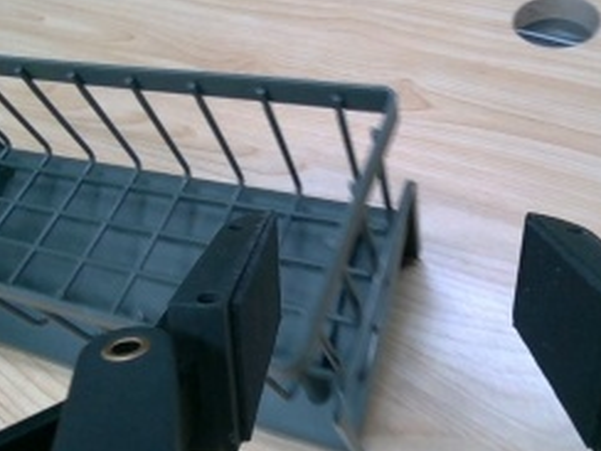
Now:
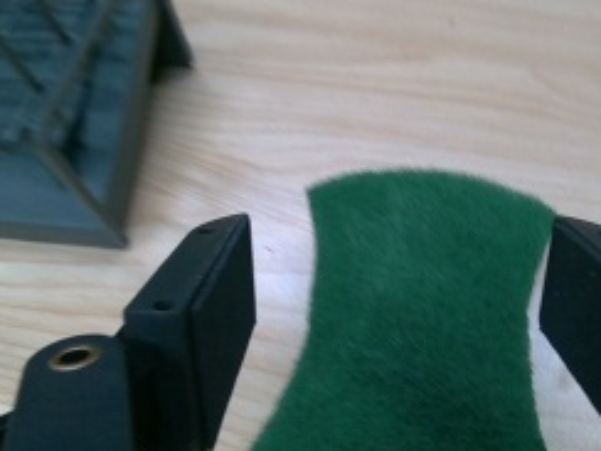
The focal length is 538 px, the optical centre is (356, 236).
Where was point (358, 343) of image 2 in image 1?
out of view
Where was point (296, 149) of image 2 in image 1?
[530, 370]
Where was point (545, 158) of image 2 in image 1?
out of view
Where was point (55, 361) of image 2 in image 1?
on the gripper
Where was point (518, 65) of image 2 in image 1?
out of view
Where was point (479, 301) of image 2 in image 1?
out of view
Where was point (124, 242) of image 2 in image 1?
out of view
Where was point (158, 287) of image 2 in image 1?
on the gripper
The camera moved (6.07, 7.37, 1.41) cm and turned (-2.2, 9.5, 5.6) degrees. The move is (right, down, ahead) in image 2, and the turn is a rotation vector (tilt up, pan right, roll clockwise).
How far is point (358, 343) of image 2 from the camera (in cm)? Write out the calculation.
Same point in image 1: out of view, so can't triangulate
Depth by eye ≈ 14.1 cm
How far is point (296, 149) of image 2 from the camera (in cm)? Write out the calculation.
Same point in image 1: (530, 370)
Lens distortion: small
Corrected for the turn = (530, 370) rotated by (2.2, -9.5, -5.6) degrees = (445, 331)
Disparity in y = 331 - 149 = 182 px
Pixels from centre = 331 - 236 = 95 px
Depth = (focal length × move down - pixels from centre × move ahead) / disparity = (538 × 7.37 - 95 × 1.41) / 182 = (3965.06 - 133.95) / 182 = 3831.11 / 182 = 21.1 cm
